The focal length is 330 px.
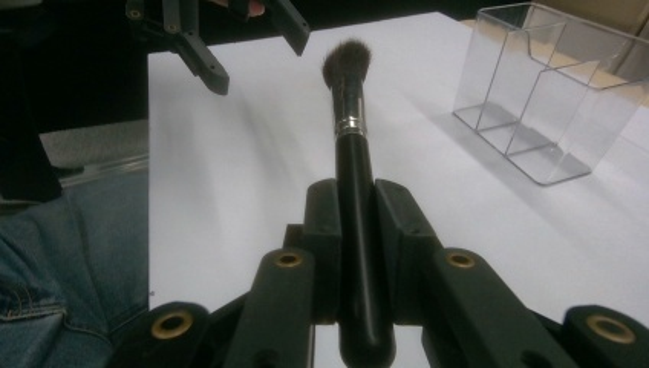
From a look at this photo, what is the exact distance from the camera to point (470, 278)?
0.202 feet

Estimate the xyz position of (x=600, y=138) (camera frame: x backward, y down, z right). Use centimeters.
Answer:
(-24.8, -3.4, 20.8)

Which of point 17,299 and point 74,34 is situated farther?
point 74,34

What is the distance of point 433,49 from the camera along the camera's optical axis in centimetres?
47.7

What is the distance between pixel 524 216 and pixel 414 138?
0.389 feet

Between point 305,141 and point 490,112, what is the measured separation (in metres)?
0.17

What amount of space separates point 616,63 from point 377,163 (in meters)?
0.19

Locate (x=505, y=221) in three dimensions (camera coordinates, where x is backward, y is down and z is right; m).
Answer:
(-0.245, 0.028, 0.135)

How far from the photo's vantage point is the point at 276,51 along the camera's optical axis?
0.48 metres

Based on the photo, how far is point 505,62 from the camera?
10.61 inches

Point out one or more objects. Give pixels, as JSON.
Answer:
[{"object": "brush", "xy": [349, 146]}]

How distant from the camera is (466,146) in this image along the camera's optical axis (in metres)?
0.31

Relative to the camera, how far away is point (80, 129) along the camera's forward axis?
1574 millimetres

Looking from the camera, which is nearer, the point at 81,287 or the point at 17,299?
the point at 17,299

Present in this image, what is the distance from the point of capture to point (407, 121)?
34.4cm

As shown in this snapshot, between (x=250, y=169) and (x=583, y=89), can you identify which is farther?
(x=250, y=169)

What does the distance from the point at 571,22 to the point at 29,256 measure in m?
0.50

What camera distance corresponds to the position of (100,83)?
129.2cm
